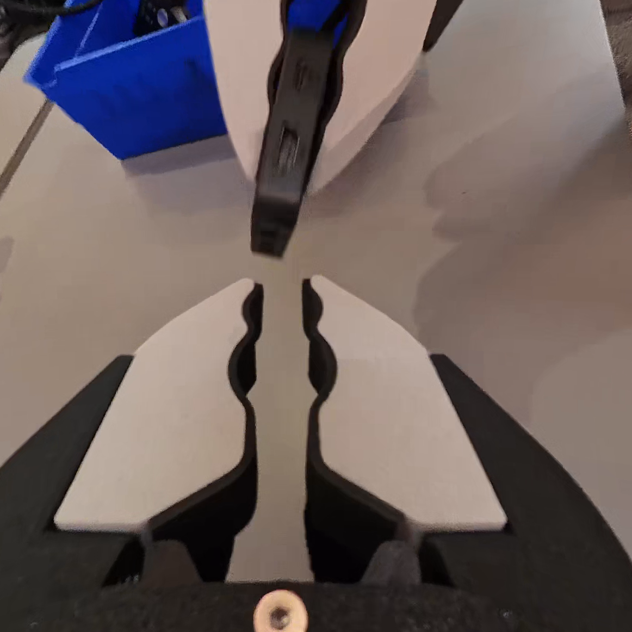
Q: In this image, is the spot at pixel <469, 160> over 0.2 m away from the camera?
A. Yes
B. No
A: A.
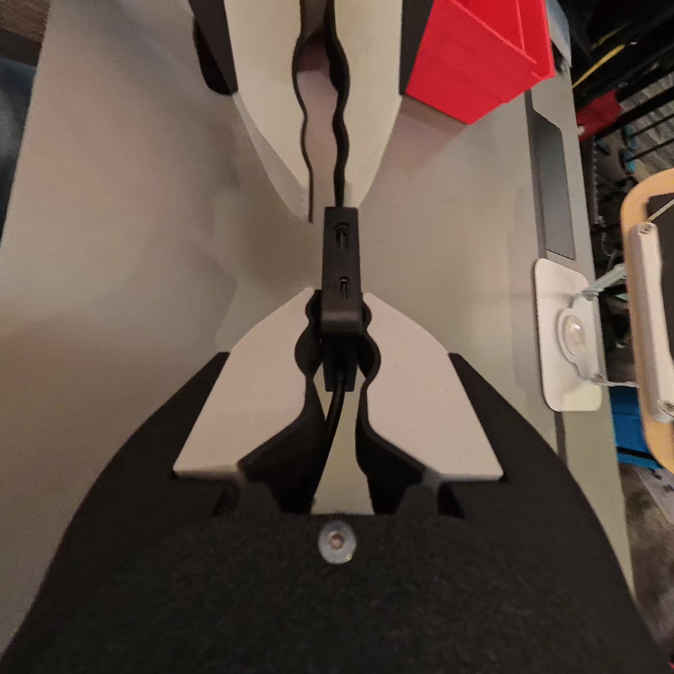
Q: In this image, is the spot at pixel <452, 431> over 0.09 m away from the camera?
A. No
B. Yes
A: A.
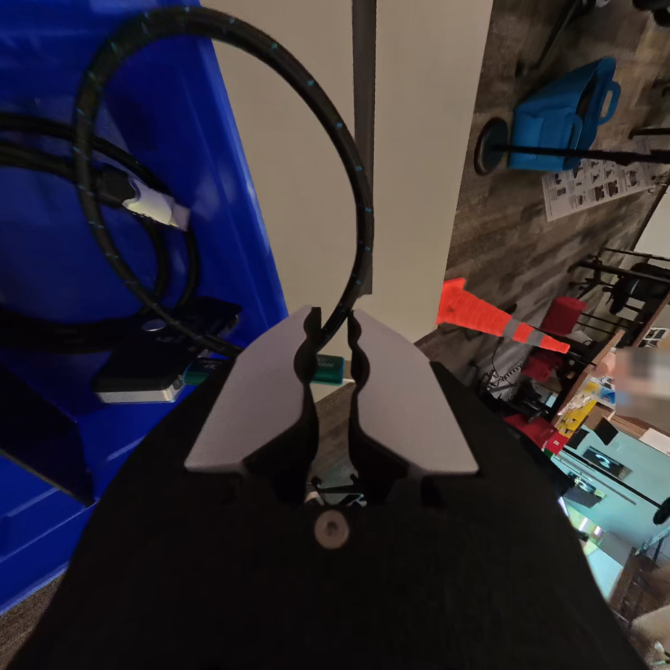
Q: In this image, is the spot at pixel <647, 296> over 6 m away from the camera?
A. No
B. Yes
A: A.
